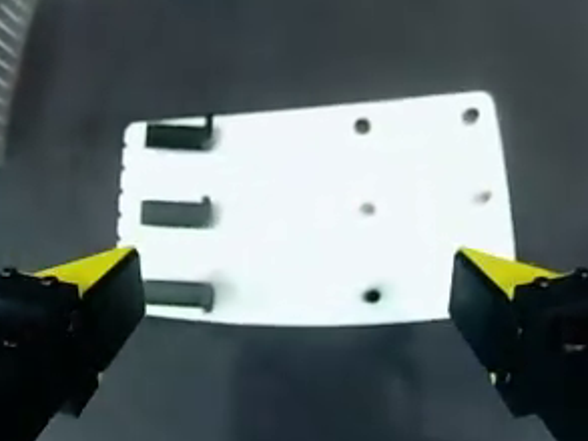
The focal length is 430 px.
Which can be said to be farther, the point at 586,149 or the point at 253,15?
the point at 253,15

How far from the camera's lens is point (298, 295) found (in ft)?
0.98

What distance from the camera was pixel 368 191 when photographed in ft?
0.96

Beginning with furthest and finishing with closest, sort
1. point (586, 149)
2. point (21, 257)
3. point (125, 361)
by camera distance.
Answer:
point (21, 257)
point (125, 361)
point (586, 149)

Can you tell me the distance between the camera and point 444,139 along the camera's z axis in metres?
0.28

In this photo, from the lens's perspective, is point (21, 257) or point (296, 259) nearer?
point (296, 259)

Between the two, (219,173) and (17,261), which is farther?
(17,261)

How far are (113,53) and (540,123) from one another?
15.13 inches

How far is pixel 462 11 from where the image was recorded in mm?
295

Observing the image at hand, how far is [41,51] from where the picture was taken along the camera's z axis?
38.8 centimetres

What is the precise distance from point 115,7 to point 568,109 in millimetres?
436

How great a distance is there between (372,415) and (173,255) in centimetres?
18.9

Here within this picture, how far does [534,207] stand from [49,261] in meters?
0.41

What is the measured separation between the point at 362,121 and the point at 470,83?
0.294 ft

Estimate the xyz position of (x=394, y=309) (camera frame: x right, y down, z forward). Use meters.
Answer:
(0.066, 0.063, 0.282)

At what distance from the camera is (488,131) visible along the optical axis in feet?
0.91

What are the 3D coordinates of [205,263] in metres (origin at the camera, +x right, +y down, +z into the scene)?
(-0.065, 0.034, 0.315)

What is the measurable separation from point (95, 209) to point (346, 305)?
0.22 meters

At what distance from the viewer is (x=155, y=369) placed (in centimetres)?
31.9

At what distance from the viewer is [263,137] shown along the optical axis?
0.32 meters

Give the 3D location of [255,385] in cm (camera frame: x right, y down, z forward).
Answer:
(-2.9, 12.6, 30.2)

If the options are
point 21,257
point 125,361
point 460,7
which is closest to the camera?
point 460,7

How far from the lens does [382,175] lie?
29.2cm
